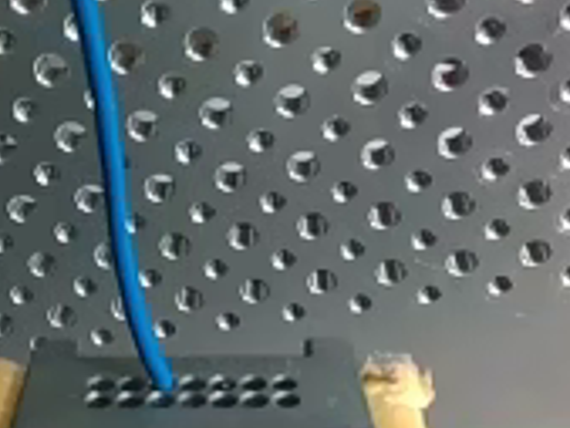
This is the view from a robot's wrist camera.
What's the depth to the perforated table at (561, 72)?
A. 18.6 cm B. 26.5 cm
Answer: B
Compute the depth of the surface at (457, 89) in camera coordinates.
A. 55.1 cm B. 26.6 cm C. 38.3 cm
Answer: B
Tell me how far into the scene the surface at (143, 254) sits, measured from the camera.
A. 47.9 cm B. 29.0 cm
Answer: B
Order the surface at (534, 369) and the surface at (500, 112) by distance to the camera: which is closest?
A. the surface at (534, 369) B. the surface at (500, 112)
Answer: B
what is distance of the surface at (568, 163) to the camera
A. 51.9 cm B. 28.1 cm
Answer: B
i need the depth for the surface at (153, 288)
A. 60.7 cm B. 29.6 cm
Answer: B
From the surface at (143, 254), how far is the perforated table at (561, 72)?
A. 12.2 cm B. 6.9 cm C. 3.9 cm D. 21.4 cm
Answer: A
